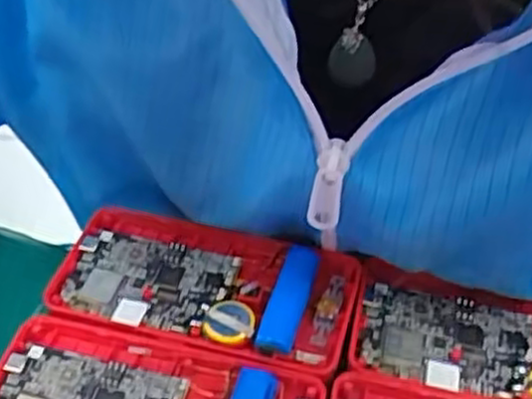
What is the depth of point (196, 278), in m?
0.301
